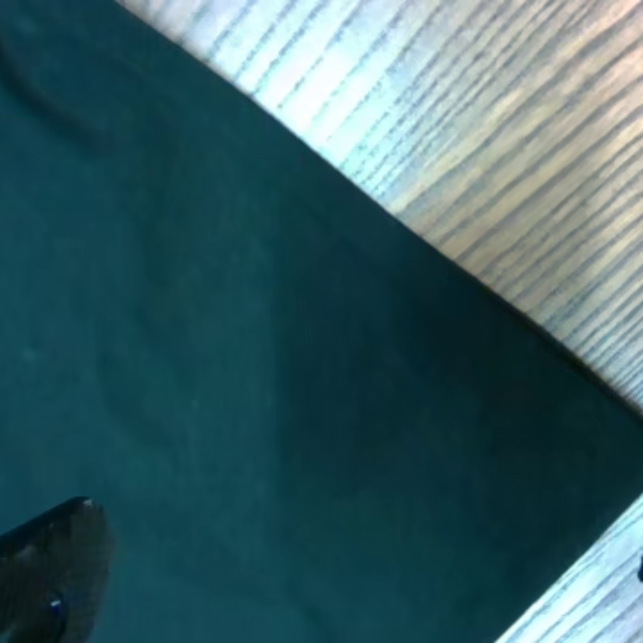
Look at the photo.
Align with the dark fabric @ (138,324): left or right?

left

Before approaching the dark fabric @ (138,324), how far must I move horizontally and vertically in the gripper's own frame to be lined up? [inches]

left 3.7 and down 1.0

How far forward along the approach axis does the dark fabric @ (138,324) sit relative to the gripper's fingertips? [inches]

5.2

